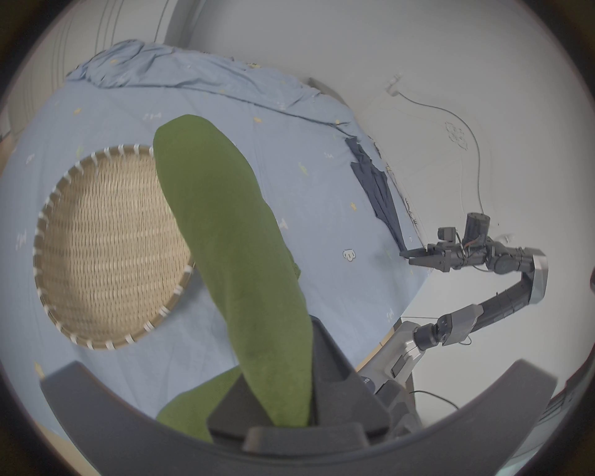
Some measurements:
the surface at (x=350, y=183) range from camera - 61.1 centimeters
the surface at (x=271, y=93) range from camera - 50.4 centimeters
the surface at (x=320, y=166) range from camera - 53.6 centimeters
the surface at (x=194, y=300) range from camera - 21.2 centimeters
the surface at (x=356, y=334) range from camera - 35.5 centimeters
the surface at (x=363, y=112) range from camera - 112.2 centimeters
